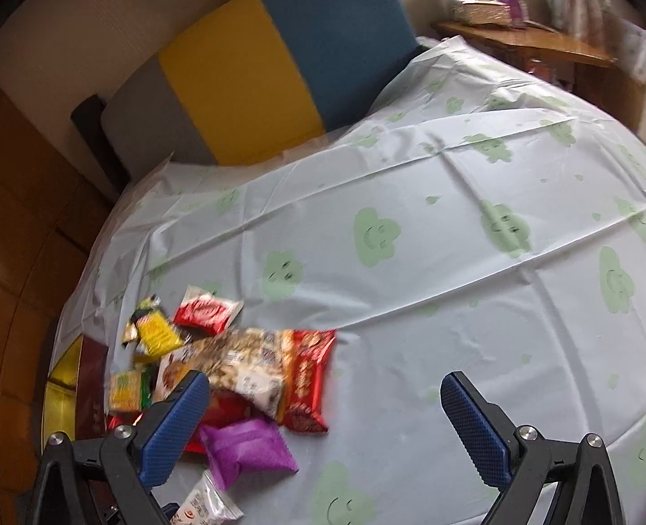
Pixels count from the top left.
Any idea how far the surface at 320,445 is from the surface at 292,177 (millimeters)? 313
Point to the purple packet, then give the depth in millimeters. 246,447, 155 mm
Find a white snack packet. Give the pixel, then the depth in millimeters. 201,509, 152 mm
